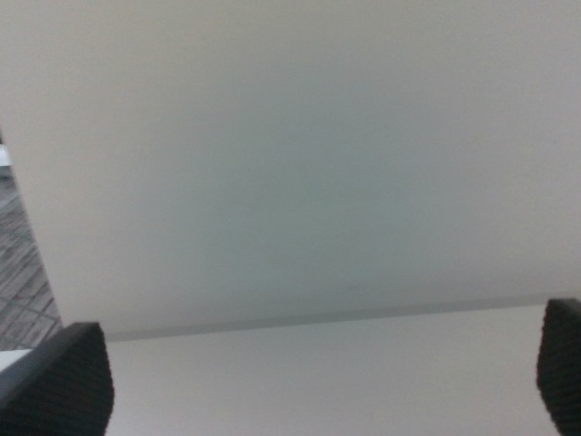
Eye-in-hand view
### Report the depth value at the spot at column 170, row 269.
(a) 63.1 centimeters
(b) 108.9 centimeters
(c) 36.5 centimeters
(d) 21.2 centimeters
a

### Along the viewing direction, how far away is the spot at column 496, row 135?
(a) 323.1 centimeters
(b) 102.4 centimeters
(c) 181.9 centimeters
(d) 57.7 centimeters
d

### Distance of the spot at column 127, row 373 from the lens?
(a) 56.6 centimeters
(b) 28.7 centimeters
a

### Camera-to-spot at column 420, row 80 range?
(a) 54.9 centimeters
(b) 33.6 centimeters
a

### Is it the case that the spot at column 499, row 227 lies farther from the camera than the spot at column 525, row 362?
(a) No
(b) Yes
b

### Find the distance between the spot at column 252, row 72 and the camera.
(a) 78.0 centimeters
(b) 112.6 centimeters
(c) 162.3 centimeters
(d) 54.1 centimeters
d

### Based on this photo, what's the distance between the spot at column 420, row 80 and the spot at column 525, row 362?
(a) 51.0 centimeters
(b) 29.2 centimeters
b

